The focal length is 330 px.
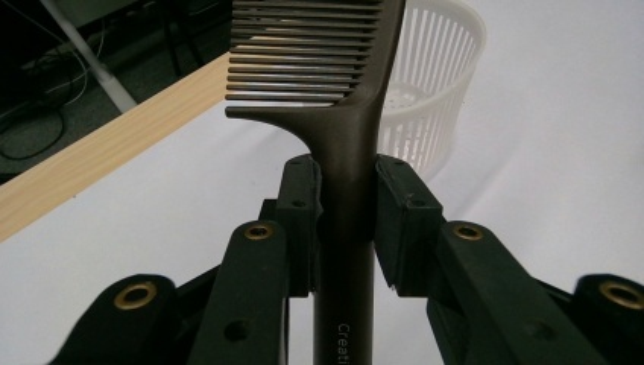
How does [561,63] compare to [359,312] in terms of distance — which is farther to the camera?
[561,63]

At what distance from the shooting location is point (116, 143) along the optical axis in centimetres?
35.5

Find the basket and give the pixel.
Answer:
(436, 84)

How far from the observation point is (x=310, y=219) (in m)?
0.078

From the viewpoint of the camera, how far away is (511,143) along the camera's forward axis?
27.9cm

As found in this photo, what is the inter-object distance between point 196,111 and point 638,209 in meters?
0.405

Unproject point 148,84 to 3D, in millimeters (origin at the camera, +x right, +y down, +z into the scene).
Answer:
(-760, -430, 1431)

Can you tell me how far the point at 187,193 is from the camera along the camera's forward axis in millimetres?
279

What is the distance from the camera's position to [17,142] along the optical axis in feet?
4.294

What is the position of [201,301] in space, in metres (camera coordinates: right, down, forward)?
(-0.025, 0.025, 0.069)

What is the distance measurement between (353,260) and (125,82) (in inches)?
66.29

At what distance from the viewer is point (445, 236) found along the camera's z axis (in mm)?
72

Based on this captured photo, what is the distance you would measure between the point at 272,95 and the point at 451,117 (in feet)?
0.543

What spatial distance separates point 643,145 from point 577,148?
0.049 m

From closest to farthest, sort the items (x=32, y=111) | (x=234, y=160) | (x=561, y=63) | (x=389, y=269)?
(x=389, y=269), (x=234, y=160), (x=561, y=63), (x=32, y=111)

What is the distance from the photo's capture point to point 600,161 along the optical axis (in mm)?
261

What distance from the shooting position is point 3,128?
53.60 inches

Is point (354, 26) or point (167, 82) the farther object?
point (167, 82)
